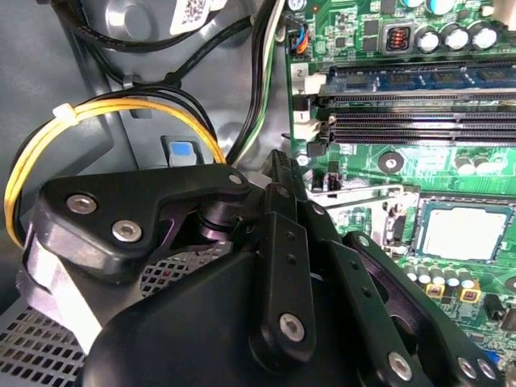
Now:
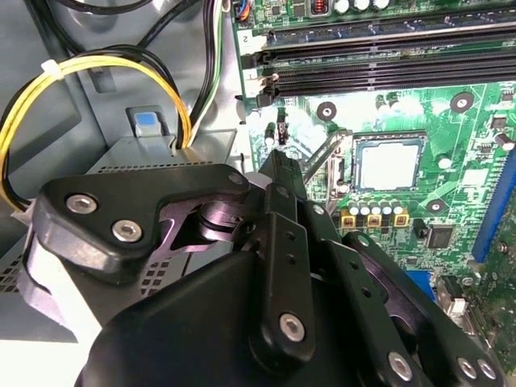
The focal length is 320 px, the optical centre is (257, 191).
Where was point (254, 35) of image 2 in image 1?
[311, 71]
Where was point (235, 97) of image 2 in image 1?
[282, 135]
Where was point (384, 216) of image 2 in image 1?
[448, 287]
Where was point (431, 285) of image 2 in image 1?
[499, 368]
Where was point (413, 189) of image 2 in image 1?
[491, 262]
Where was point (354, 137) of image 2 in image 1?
[421, 195]
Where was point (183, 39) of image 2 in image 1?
[228, 67]
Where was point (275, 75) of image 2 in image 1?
[331, 118]
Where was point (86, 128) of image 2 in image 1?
[120, 153]
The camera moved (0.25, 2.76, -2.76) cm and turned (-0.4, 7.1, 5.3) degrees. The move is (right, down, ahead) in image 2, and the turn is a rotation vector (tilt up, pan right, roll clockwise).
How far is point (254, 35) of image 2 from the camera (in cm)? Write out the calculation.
Same point in image 1: (311, 71)
Lens distortion: small
Without the rotation = (311, 71) rotated by (0.4, -7.1, -5.3) degrees = (260, 67)
Parallax in y = 67 - 35 = 32 px
Pixels from centre = 67 - 191 = -124 px
Depth = (focal length * move down - pixels from centre * move ahead) / parallax = (320 * 2.76 - (-124) * (-2.76)) / 32 = (883.2 - 342.24) / 32 = 540.96 / 32 = 16.9 cm
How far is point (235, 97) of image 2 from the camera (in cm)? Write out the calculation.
Same point in image 1: (282, 135)
Lens distortion: small
Without the rotation = (282, 135) rotated by (0.4, -7.1, -5.3) degrees = (237, 133)
Parallax in y = 133 - 97 = 36 px
Pixels from centre = 133 - 191 = -58 px
Depth = (focal length * move down - pixels from centre * move ahead) / parallax = (320 * 2.76 - (-58) * (-2.76)) / 36 = (883.2 - 160.08) / 36 = 723.12 / 36 = 20.1 cm
